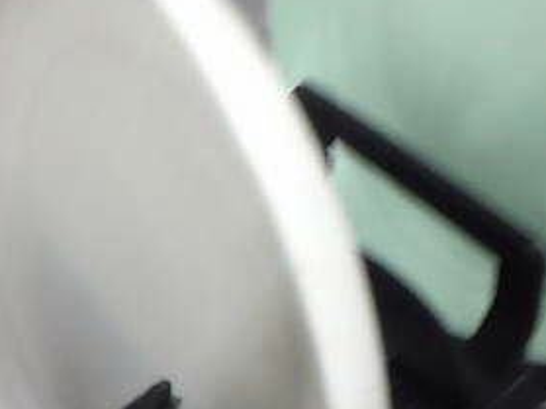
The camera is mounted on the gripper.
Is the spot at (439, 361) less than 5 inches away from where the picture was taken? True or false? False
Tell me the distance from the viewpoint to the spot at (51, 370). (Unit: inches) 10.2
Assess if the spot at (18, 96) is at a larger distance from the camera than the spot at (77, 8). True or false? True
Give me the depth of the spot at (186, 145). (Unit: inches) 7.2
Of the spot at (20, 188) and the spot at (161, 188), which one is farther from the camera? spot at (20, 188)
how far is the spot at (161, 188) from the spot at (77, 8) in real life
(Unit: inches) 1.7
